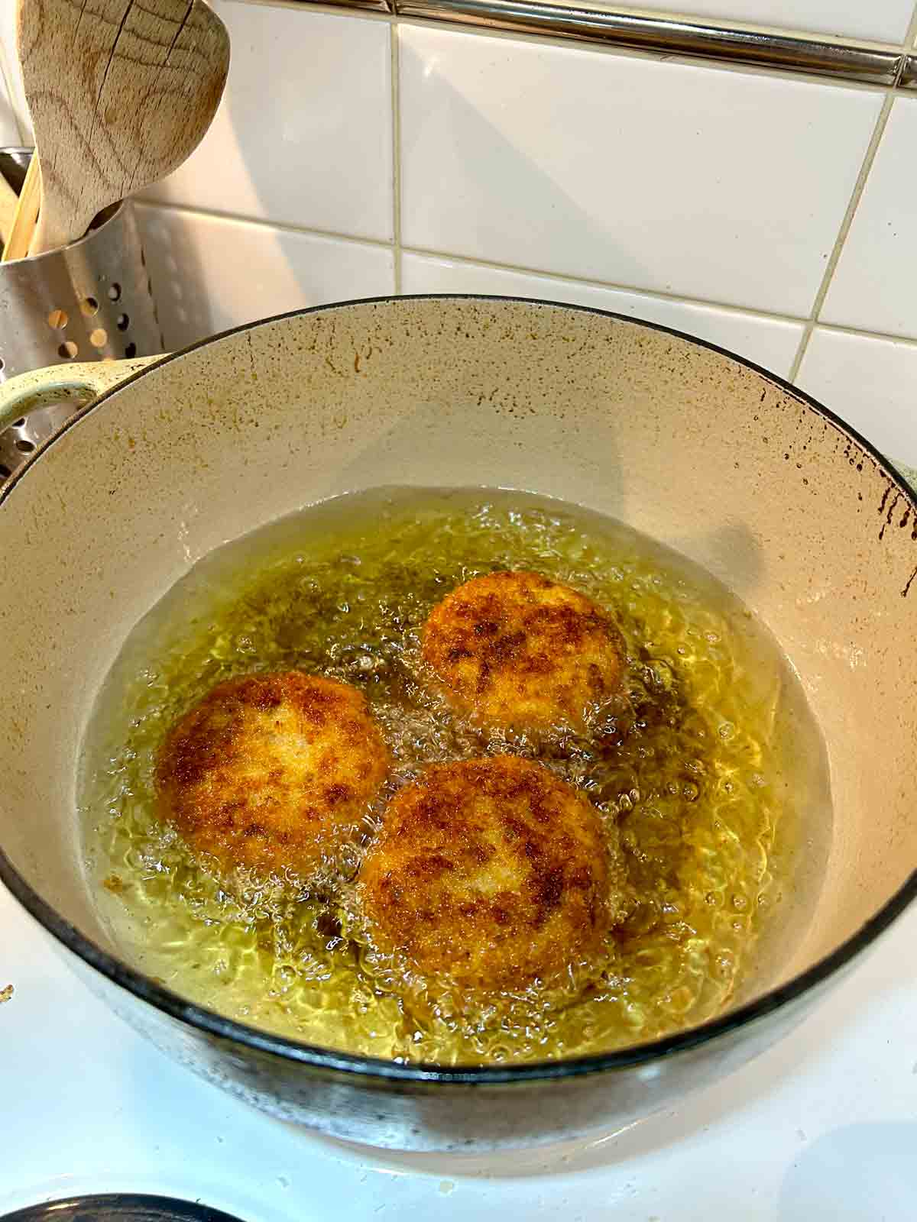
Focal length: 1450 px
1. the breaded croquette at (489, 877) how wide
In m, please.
0.075 m.
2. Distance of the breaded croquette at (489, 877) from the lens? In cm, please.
41.5 cm.
